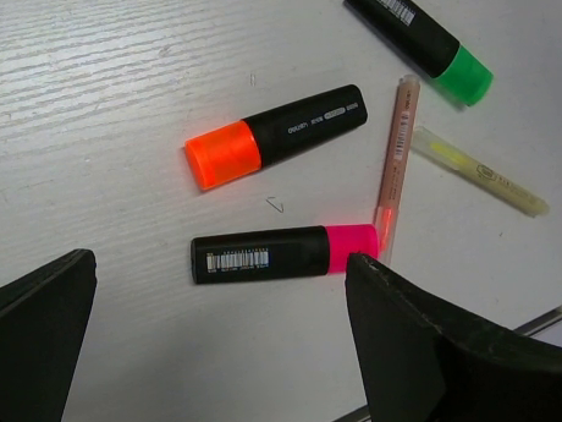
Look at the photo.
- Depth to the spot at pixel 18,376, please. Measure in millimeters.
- 96 mm
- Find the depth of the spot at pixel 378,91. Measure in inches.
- 11.4 in
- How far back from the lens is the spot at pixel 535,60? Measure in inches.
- 13.5 in
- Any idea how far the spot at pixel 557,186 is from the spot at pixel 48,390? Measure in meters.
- 0.357 m
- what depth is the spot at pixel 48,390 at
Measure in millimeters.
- 111 mm
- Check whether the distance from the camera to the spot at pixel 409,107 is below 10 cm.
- no
